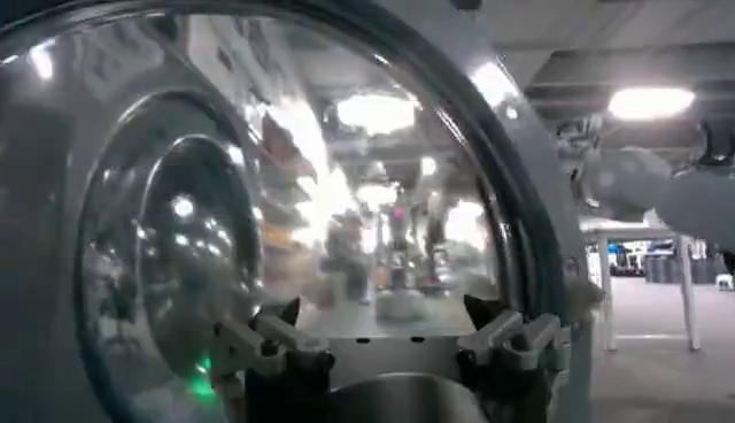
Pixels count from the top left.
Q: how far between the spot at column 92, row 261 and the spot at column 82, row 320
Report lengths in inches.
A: Approximately 2 inches.
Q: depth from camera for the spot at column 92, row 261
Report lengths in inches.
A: Approximately 15 inches.
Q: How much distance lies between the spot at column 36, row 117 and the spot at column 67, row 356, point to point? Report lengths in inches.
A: Approximately 9 inches.
